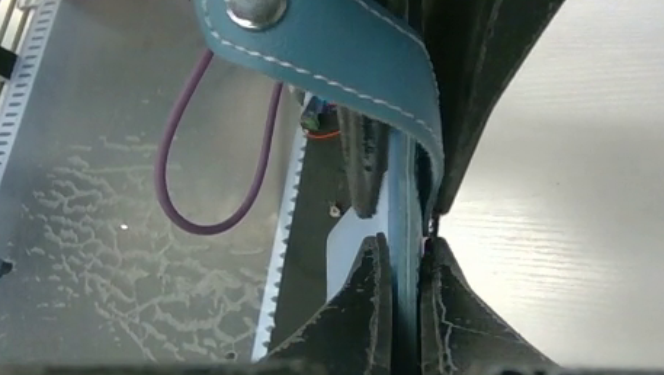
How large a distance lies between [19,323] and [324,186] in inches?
12.35

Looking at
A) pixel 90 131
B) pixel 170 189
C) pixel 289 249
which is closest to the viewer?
pixel 289 249

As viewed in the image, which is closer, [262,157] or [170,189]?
[262,157]

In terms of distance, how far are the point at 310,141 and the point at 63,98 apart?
30.3cm

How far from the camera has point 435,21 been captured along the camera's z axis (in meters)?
0.135

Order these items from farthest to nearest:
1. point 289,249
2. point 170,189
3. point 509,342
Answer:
1. point 170,189
2. point 289,249
3. point 509,342

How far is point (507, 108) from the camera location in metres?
0.436

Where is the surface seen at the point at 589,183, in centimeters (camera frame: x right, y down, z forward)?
(16.8, -0.2, 39.1)

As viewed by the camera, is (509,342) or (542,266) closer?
(509,342)

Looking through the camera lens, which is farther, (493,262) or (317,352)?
(493,262)

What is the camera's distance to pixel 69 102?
2.165ft

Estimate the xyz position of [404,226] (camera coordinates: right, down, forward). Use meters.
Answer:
(0.015, 0.008, 0.123)

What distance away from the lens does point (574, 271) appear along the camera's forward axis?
0.380m

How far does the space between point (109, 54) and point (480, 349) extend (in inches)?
25.17

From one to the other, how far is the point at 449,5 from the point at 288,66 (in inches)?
1.74

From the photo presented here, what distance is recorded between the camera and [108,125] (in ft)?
2.039

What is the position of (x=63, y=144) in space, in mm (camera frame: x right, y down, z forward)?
(-255, -42, 643)

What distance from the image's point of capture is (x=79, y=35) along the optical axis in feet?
2.254

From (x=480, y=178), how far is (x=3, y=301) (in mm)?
452

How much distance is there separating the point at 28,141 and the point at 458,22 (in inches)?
24.96

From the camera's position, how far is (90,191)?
60.5 cm

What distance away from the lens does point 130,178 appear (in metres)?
0.586

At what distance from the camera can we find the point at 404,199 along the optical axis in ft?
0.402
